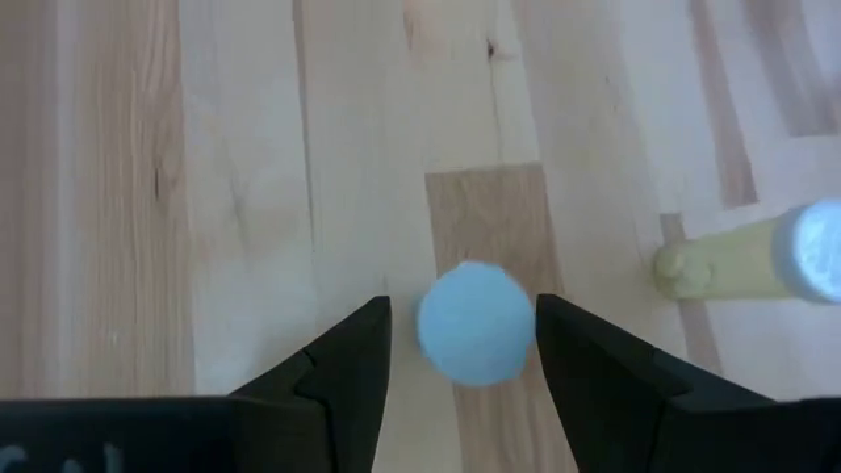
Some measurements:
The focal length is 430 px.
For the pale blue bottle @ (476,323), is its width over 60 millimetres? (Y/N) N
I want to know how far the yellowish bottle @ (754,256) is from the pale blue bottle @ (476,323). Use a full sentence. A straight line from the yellowish bottle @ (754,256) to the pale blue bottle @ (476,323) would be 85 millimetres long.
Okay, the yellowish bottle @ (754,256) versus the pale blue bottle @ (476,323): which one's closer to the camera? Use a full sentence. Of the yellowish bottle @ (754,256) and the pale blue bottle @ (476,323), nearest the camera position is the pale blue bottle.
